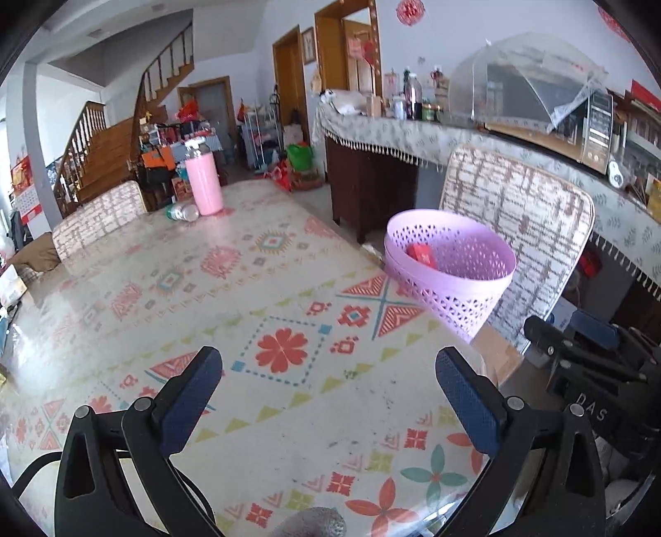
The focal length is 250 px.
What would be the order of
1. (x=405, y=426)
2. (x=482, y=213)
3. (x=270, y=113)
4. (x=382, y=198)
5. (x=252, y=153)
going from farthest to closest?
(x=252, y=153), (x=270, y=113), (x=382, y=198), (x=482, y=213), (x=405, y=426)

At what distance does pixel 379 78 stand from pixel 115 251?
6.710 ft

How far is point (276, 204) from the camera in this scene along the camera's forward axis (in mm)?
545

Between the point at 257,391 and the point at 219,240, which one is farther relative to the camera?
the point at 219,240

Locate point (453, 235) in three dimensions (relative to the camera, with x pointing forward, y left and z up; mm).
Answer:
(431, -232, 74)

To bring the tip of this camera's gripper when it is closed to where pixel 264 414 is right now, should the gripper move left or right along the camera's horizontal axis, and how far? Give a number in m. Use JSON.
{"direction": "left", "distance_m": 0.055}

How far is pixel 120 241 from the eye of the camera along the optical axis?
1.698ft

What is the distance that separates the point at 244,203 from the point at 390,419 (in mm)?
555

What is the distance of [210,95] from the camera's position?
3.506 meters

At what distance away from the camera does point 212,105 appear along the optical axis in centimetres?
365.6

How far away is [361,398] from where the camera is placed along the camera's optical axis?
0.196 metres

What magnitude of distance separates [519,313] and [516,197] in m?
0.280

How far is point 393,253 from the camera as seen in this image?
1.072 feet

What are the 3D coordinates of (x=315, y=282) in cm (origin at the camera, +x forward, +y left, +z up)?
(32.2, 1.8, -1.0)

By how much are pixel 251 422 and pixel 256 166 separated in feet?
13.472

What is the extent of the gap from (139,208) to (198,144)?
429 millimetres

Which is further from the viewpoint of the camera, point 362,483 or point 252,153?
point 252,153

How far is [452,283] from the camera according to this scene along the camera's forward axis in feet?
0.889

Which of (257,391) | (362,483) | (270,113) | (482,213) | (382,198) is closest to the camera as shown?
(362,483)

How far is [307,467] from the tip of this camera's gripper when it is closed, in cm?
11.3

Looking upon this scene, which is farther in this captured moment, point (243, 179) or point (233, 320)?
point (243, 179)

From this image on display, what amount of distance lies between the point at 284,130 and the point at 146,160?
210.3 centimetres

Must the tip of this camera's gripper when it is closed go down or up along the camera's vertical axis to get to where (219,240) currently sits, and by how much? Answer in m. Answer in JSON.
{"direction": "up", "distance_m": 0.098}

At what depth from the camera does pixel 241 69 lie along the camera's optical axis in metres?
3.370

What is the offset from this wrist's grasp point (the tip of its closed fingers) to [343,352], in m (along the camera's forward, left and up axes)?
(0.106, -0.014, -0.040)

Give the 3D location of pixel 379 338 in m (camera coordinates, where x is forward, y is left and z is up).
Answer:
(0.245, -0.050, -0.064)

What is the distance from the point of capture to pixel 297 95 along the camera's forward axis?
3.126 m
